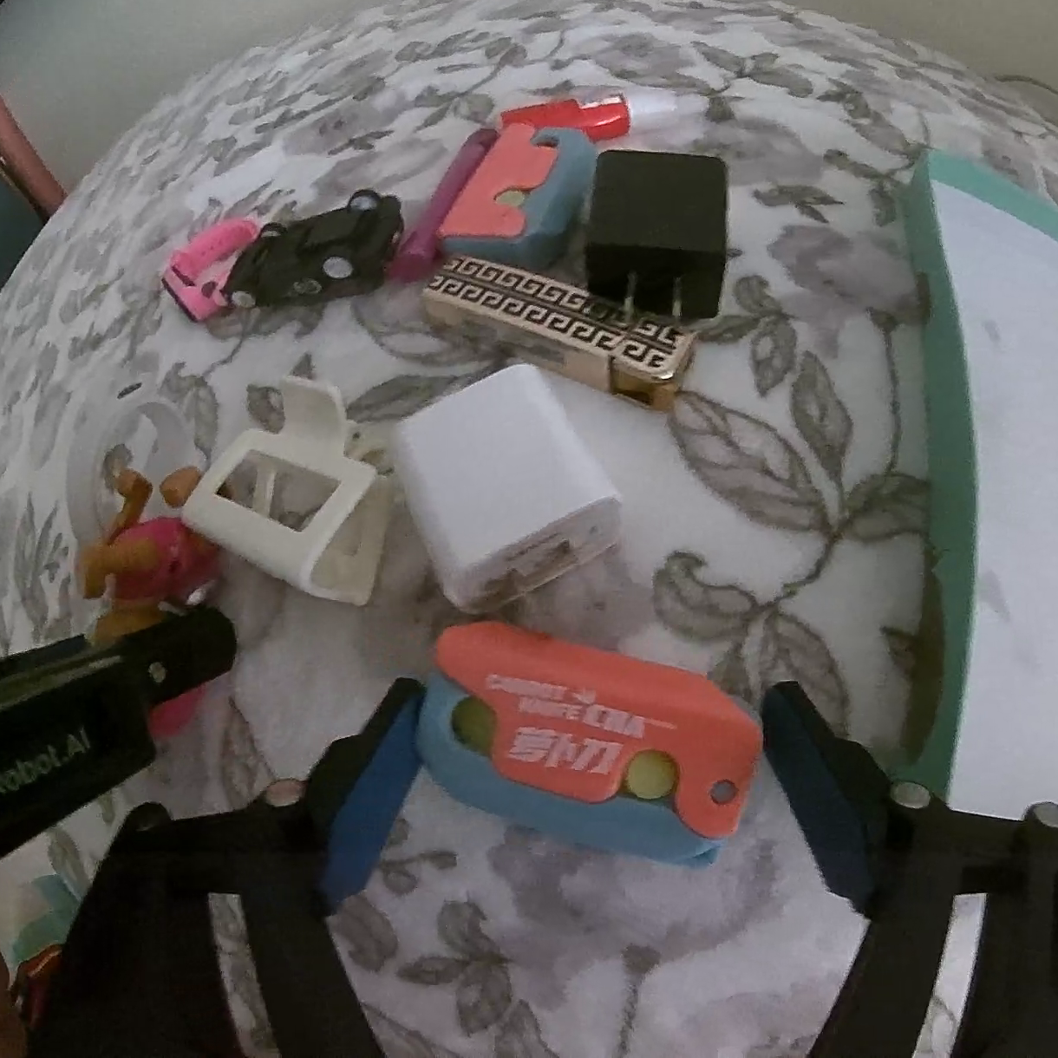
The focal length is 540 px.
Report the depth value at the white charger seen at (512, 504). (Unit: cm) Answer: Roughly 10.8 cm.
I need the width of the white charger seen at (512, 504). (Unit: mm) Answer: Best guess: 40 mm.
